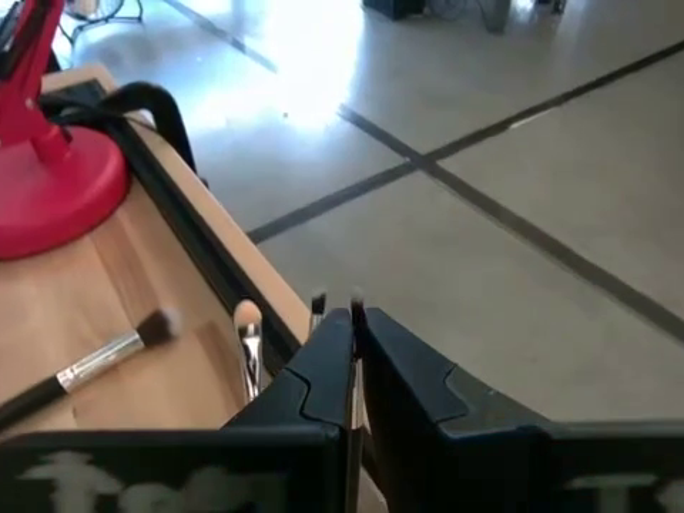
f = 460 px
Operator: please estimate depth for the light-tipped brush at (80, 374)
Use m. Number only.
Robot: 0.24
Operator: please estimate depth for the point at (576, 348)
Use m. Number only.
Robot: 1.26
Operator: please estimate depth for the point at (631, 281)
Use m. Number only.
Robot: 1.41
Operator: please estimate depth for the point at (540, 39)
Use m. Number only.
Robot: 2.72
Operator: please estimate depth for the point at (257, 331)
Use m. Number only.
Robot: 0.25
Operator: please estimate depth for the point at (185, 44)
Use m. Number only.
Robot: 2.82
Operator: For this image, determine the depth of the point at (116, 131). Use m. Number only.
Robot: 0.40
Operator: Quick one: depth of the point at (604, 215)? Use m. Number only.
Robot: 1.62
